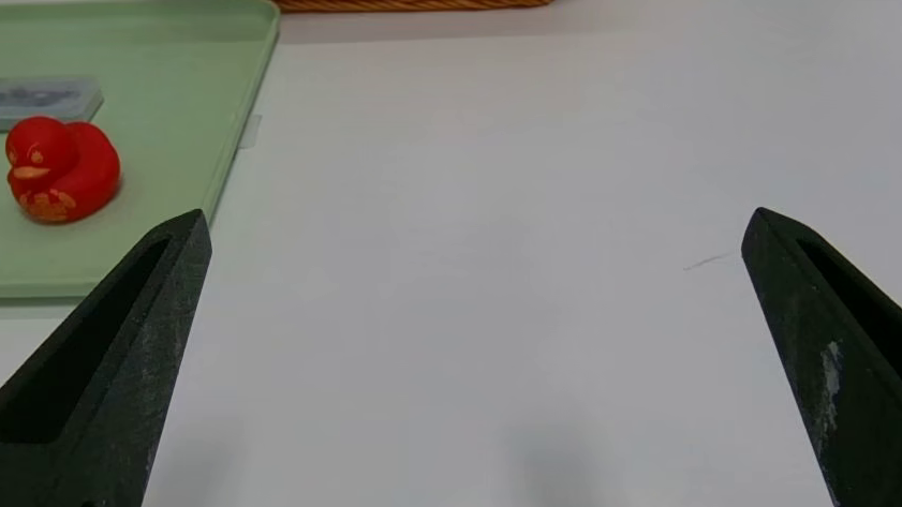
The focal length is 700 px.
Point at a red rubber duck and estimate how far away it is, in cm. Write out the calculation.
Pixel: (62, 157)
Edges: (62, 123), (62, 221)
Apparent size = 221 - 123 = 98 px
True size ≈ 4.0 cm
Depth = focal length · true size / apparent size = 700 · 4.0 / 98 = 28.6 cm
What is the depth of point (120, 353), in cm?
8.4
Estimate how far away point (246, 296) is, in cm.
25.9
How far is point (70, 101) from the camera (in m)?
0.35
